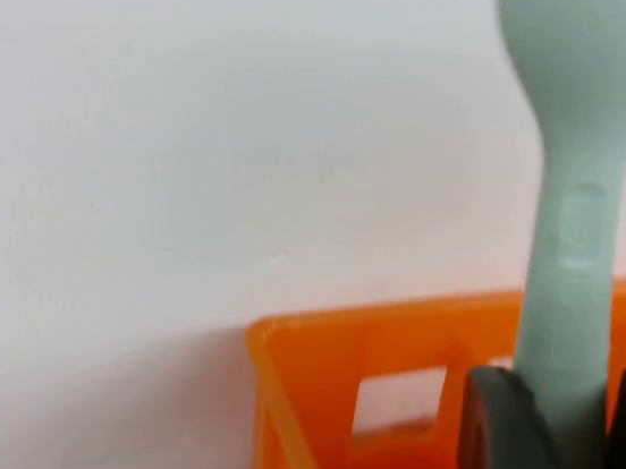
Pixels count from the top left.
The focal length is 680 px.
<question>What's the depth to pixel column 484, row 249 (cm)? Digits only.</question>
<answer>33</answer>
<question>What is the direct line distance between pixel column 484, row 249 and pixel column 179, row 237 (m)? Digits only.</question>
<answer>0.15</answer>
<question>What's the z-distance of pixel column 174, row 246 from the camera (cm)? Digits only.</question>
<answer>28</answer>
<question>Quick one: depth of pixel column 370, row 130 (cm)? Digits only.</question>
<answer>28</answer>
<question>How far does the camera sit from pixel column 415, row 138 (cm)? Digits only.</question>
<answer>29</answer>
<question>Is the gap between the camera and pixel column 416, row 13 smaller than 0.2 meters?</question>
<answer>no</answer>
